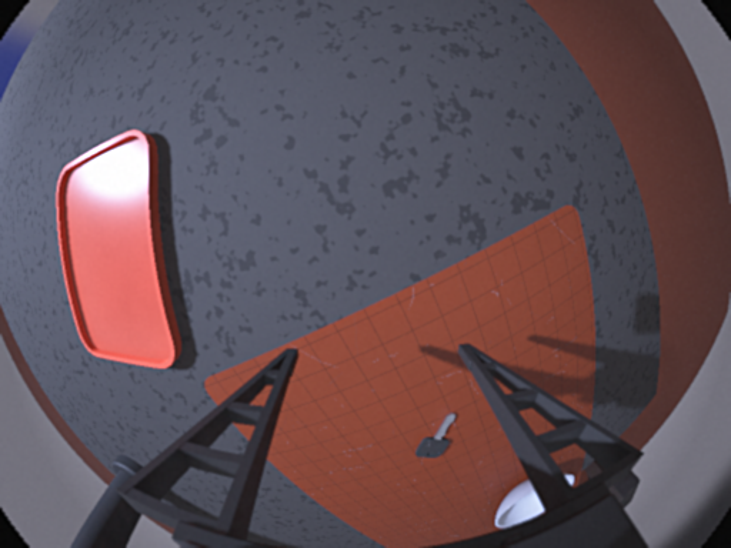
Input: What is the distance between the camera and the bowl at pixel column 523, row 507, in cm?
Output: 23.0cm
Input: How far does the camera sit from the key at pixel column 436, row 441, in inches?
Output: 7.5in
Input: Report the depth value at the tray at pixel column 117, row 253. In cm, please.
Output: 14.7cm
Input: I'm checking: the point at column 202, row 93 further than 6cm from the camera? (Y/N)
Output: Y
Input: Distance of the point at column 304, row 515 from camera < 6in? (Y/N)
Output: N
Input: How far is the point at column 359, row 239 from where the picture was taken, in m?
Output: 0.156m
